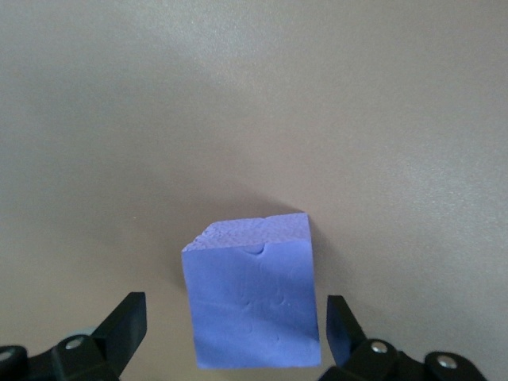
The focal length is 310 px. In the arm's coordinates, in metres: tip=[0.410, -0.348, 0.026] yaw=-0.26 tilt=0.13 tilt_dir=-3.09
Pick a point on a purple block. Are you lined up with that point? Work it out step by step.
Purple block: pixel (252, 298)
Spot straight below the gripper: (237, 310)
Gap right in the picture: about 0.013 m
Gap up in the picture: about 0.019 m
Picture right, in the arm's axes = (cos(yaw), sin(yaw)) = (cos(-0.26), sin(-0.26)) = (0.966, -0.257)
Picture up, in the arm's axes = (-sin(yaw), cos(yaw)) = (0.257, 0.966)
Move = gap right * picture right + gap up * picture up = 0.013 * (0.966, -0.257) + 0.019 * (0.257, 0.966) = (0.017, 0.015) m
Goal = tip + move = (0.410, -0.348) + (0.017, 0.015) = (0.427, -0.333) m
Length of the move = sqrt(0.017^2 + 0.015^2) = 0.023 m
Lined up (within 0.02 m)? 0.023 >= 0.02, so no
